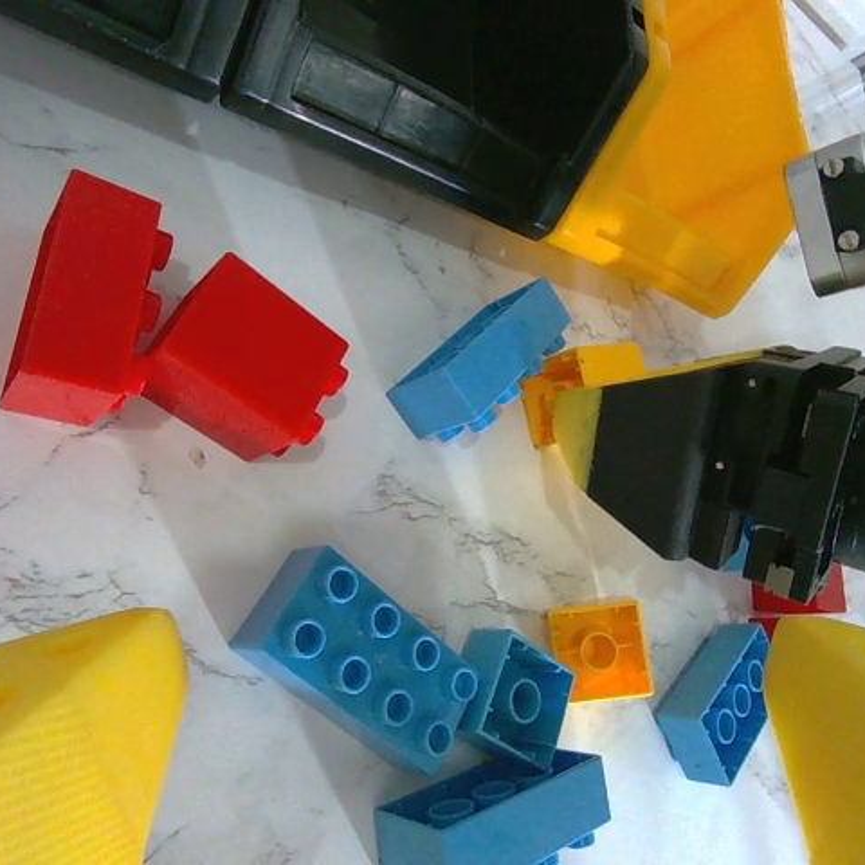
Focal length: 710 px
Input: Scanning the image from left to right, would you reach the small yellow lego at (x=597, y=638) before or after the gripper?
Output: after
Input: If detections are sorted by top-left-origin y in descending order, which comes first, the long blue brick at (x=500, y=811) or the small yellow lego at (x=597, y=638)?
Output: the long blue brick
